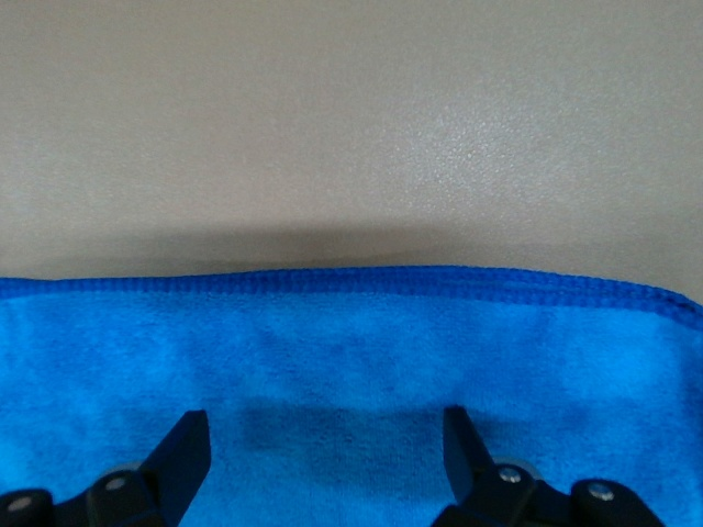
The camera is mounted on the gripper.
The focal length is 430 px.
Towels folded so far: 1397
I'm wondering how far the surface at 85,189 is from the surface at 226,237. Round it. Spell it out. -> Six centimetres.
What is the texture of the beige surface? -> It has a fine, slightly bumpy texture with a soft sheen.
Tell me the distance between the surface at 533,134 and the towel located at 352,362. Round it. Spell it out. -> Ten centimetres.
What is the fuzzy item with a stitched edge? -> It is a blue cloth, like a microfiber towel.
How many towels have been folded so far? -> 1397 towels
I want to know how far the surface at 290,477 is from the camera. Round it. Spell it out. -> Fifteen centimetres.
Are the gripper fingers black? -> Yes, the gripper fingers are black.
